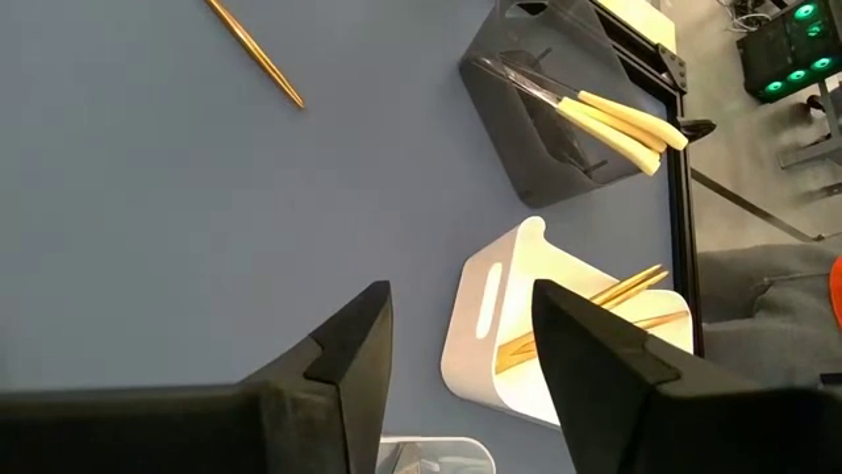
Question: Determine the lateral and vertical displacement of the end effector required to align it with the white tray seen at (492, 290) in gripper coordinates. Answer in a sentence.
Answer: The alignment correction needed for the white tray seen at (492, 290) in the end effector's frame is 41 mm to the right and 89 mm down.

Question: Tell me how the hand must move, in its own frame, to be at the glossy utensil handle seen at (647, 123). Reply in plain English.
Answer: 203 mm to the right, 14 mm up and 319 mm forward in the gripper frame.

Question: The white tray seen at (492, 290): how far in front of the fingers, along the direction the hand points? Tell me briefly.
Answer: The white tray seen at (492, 290): 180 mm.

